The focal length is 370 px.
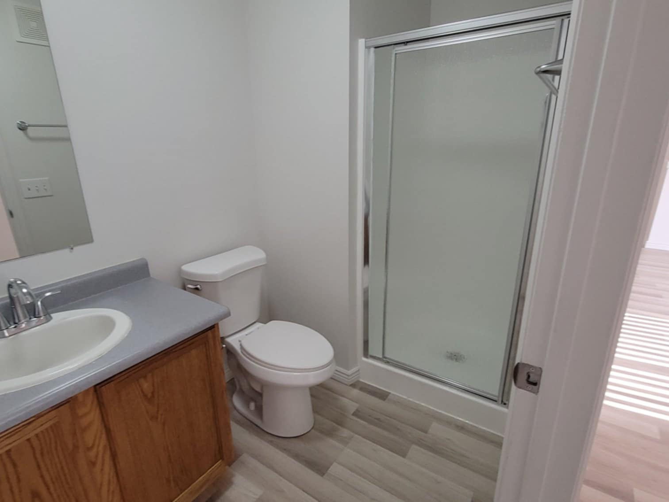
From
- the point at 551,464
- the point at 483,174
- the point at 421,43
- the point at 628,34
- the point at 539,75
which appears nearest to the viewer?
the point at 628,34

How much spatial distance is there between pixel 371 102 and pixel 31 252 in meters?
1.55

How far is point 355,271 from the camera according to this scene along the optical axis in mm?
2042

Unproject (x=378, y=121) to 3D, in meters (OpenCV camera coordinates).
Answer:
(0.22, -0.66, 1.90)

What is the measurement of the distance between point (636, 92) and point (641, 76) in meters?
0.02

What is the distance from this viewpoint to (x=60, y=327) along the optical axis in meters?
1.22

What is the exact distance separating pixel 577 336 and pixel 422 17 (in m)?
2.25

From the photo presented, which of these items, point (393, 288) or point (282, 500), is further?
point (393, 288)

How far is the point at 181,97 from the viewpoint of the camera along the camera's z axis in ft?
5.44

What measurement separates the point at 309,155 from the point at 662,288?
11.9 feet

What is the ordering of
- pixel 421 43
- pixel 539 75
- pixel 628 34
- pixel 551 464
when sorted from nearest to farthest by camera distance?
1. pixel 628 34
2. pixel 551 464
3. pixel 539 75
4. pixel 421 43

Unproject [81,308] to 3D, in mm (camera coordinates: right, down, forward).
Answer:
(-933, 213, 1317)

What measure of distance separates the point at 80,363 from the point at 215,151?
1197 millimetres

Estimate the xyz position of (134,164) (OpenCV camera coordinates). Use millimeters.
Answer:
(-852, -364, 1528)

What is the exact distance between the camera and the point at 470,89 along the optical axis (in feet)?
6.25

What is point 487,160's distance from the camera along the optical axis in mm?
1990

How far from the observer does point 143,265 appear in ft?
5.22

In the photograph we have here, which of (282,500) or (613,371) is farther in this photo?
(613,371)

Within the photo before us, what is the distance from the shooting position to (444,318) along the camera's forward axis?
229cm

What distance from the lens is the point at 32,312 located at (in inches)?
47.6

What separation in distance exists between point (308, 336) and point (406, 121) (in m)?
1.25

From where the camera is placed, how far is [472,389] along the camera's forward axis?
189 centimetres

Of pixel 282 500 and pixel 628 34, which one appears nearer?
pixel 628 34
